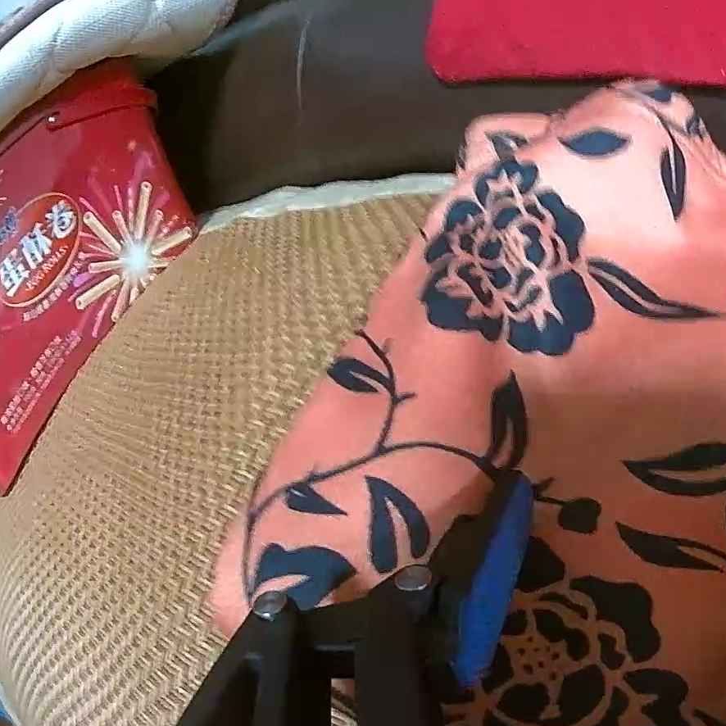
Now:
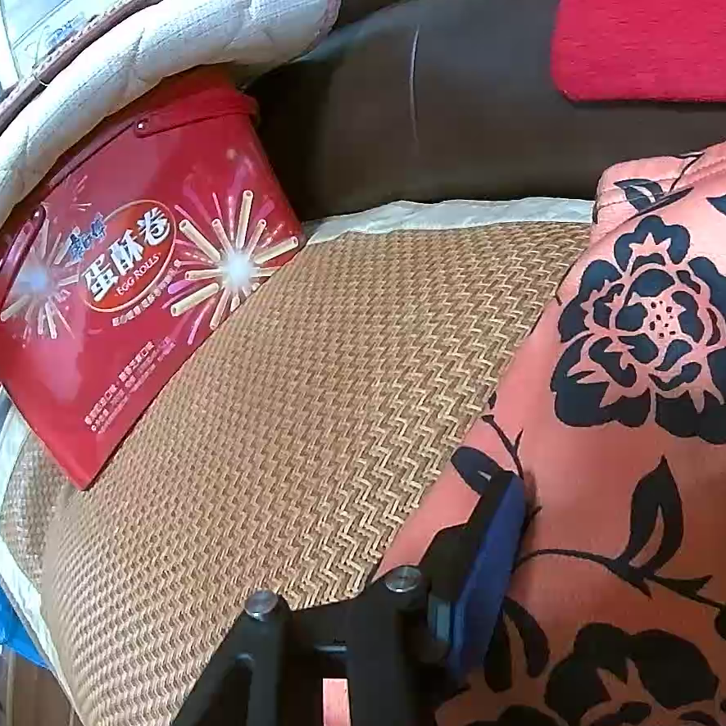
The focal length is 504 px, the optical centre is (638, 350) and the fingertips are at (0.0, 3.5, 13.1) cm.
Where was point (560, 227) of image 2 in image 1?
[430, 196]
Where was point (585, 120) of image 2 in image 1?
[456, 100]
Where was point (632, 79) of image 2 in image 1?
[500, 56]
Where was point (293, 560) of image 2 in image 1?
[198, 504]
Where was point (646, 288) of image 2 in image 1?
[502, 222]
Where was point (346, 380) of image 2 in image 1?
[239, 342]
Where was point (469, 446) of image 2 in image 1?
[343, 357]
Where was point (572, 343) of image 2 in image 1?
[439, 263]
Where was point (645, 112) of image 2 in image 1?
[510, 89]
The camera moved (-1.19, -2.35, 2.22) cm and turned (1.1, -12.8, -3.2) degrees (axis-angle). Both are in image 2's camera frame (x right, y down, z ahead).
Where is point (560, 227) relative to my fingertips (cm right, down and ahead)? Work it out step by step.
Match in image 1: (430, 196)
Lens distortion: too large to triangulate
Estimated depth ≈ 27.3 cm
Right of the camera ≈ -4.3 cm
Down from the camera ≈ -6.9 cm
Offset = (right, down, depth) − fingertips = (-4.3, -6.9, 27.3) − (0.0, 3.5, 13.1) = (-4.3, -10.4, 14.2) cm
Between the fingers? no
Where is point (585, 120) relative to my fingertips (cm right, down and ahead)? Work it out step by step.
Match in image 1: (456, 100)
Lens distortion: too large to triangulate
Estimated depth ≈ 30.3 cm
Right of the camera ≈ -3.4 cm
Down from the camera ≈ -15.0 cm
Offset = (right, down, depth) − fingertips = (-3.4, -15.0, 30.3) − (0.0, 3.5, 13.1) = (-3.4, -18.5, 17.2) cm
Between the fingers? no
